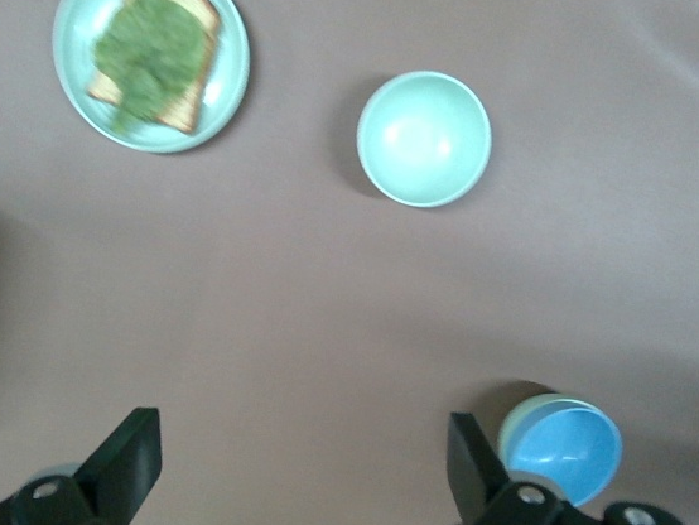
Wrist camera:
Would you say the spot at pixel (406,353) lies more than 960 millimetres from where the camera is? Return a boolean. false
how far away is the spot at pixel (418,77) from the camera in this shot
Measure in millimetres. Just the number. 500
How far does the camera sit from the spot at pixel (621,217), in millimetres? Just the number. 580
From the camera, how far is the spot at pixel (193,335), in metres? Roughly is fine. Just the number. 0.58
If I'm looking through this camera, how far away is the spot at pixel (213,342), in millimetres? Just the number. 586
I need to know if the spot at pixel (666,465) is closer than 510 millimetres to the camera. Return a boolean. false
